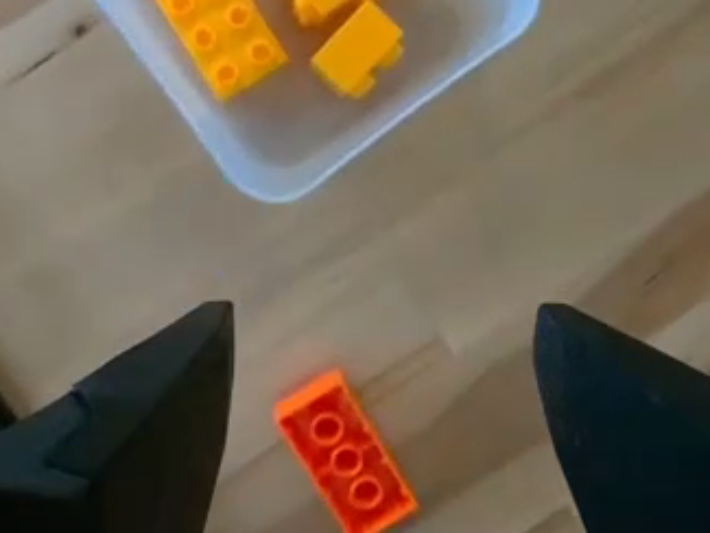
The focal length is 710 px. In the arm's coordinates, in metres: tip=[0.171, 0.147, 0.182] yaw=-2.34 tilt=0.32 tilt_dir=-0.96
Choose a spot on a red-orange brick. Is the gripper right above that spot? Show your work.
Red-orange brick: at (348, 457)
Where the gripper would land: (329, 244)
Offset right in the image ≈ 0.006 m
Offset up in the image ≈ -0.089 m
Image right, in the arm's axes = (cos(yaw), sin(yaw)) = (cos(-2.34), sin(-2.34)) = (-0.696, -0.718)
Image up, in the arm's axes = (-sin(yaw), cos(yaw)) = (0.718, -0.696)
Move = offset right · image right + offset up · image up = 0.006 · (-0.696, -0.718) + (-0.089) · (0.718, -0.696) = (-0.068, 0.058) m
New position = tip + move = (0.171, 0.147) + (-0.068, 0.058) = (0.103, 0.205) m
Length of the move = √((-0.068)² + 0.058²) = 0.089 m
Lined up (within 0.02 m)? 0.089 ≥ 0.02, so no
